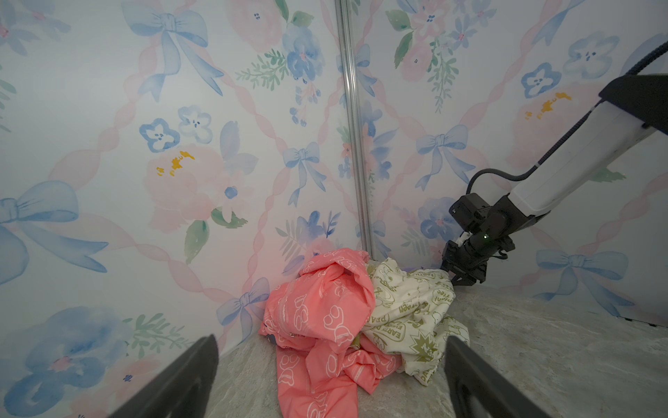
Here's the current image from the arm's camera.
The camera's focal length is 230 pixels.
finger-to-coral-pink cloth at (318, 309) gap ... 36.3 centimetres
